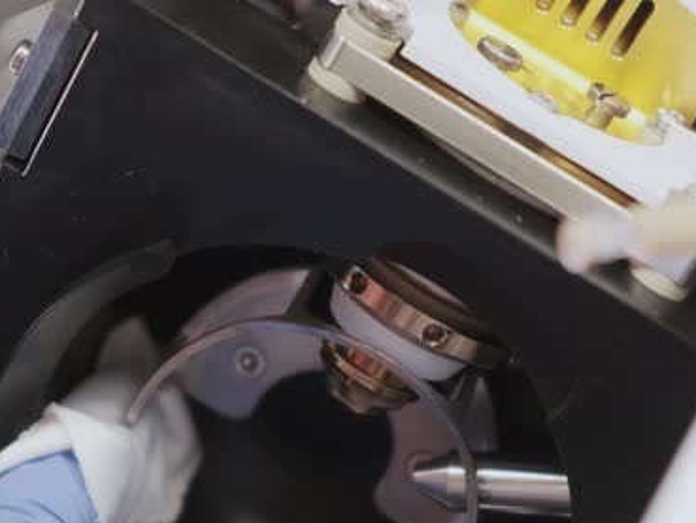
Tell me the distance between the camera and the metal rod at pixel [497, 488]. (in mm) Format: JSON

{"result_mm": 375}

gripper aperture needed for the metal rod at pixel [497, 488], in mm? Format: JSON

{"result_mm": 9}

